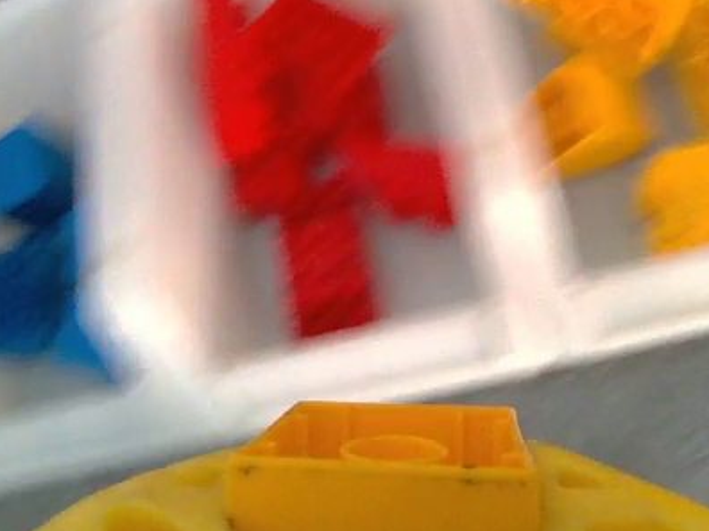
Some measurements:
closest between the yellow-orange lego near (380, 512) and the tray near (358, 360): yellow-orange lego
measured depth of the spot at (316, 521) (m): 0.070
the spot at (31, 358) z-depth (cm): 31.7
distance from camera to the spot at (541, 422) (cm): 24.3
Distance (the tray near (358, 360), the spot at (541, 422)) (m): 0.071
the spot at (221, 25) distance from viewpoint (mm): 263
